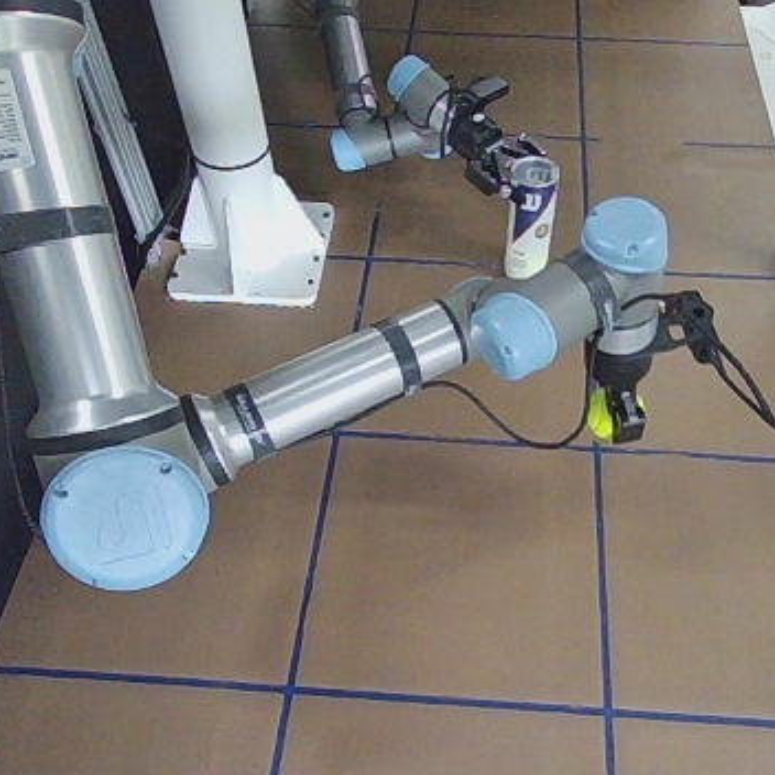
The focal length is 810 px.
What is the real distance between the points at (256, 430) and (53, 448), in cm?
20.7
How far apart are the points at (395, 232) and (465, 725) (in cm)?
92.9
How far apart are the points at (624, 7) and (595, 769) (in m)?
1.84
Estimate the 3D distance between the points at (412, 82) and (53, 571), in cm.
94.1
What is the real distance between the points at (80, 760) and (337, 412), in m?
0.55
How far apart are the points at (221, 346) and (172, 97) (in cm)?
38.0
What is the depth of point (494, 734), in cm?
98.8
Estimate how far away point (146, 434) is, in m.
0.60
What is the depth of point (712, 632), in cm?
106.7
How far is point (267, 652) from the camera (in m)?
1.05
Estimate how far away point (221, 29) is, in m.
1.10
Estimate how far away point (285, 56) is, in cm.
187.4
